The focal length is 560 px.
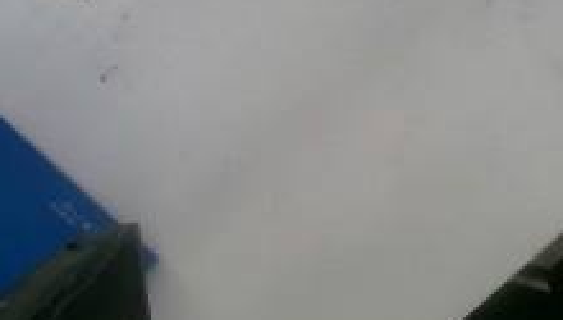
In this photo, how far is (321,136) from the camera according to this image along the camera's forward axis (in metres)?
0.319

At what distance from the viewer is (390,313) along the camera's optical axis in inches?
12.53

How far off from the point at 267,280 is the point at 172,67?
0.134 meters

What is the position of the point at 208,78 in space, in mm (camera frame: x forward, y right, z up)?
(325, -40, 45)

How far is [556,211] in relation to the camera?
30.3cm

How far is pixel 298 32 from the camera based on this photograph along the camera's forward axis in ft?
1.041

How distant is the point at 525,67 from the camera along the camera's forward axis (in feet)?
0.990

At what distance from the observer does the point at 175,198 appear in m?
0.332

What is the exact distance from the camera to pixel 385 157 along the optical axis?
1.032 feet

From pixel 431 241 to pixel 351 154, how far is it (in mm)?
68

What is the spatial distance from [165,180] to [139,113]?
1.59 inches

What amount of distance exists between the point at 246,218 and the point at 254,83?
0.078m

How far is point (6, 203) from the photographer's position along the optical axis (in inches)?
10.76

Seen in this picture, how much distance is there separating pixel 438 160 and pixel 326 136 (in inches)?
2.57

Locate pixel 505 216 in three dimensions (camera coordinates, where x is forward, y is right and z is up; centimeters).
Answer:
(30.7, 12.8, -3.2)

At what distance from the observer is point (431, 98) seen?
0.310m

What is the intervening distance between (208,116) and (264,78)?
39 millimetres

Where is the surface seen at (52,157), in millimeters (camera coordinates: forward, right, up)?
(341, -133, 1)
